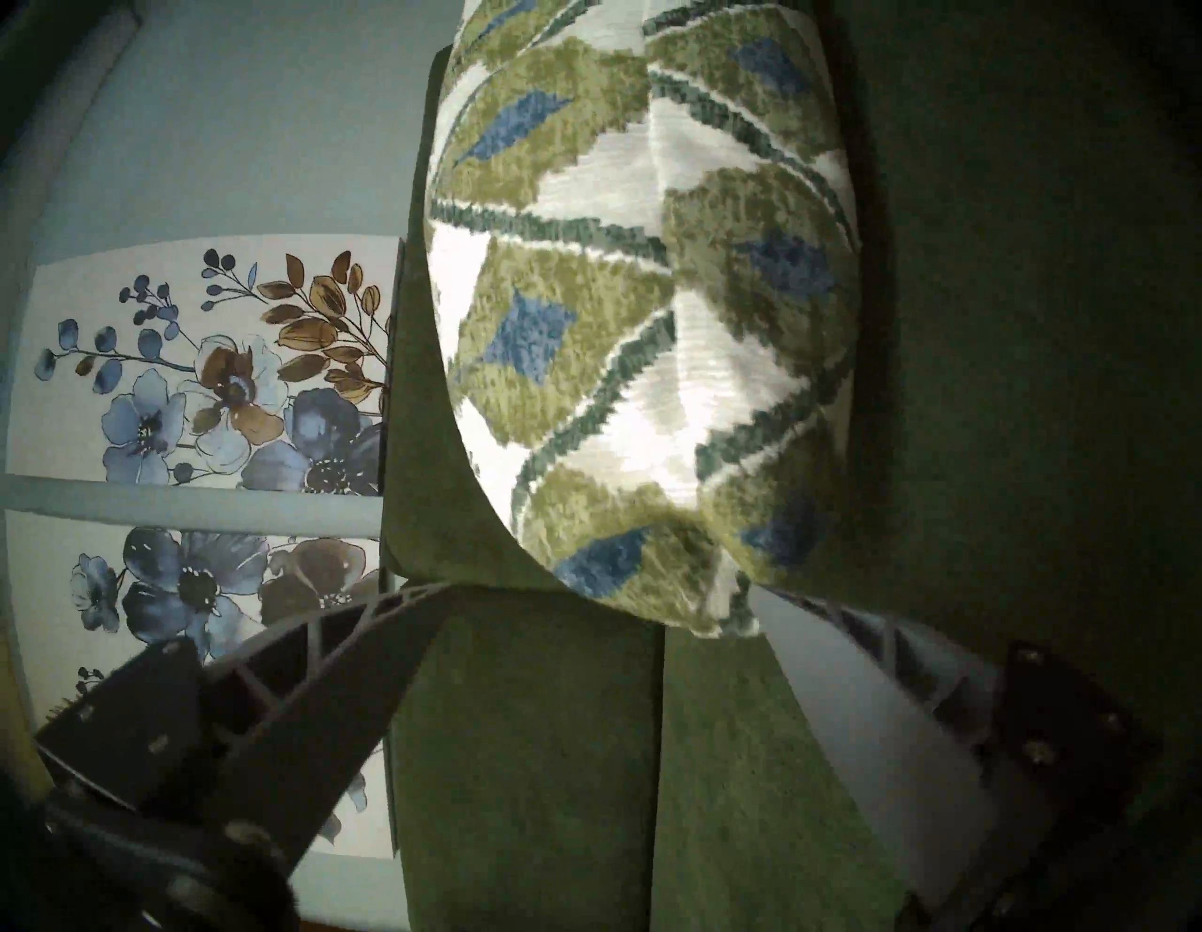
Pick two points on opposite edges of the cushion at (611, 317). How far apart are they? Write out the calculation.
Actual span ≈ 16.0 cm
Opposite edges: (436, 317), (856, 317)
Span in the image = 856 - 436 = 420 px
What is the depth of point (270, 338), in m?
0.956
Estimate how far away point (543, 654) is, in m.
0.613
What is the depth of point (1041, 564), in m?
0.119
